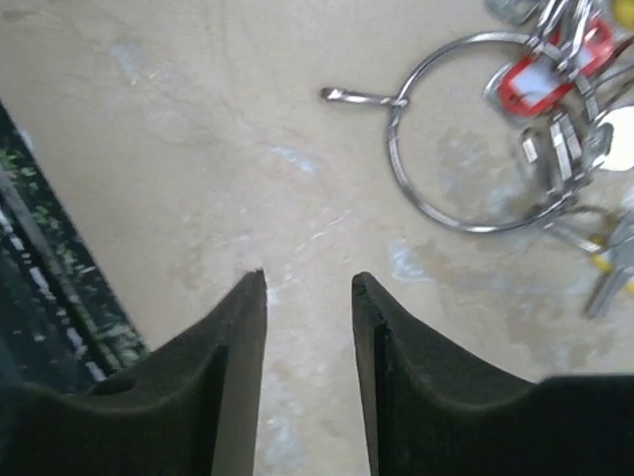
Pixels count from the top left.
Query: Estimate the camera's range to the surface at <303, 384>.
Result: approx. 10.6 inches
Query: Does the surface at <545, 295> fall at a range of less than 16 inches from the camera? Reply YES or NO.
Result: YES
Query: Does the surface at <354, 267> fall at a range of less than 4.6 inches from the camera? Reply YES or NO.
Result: NO
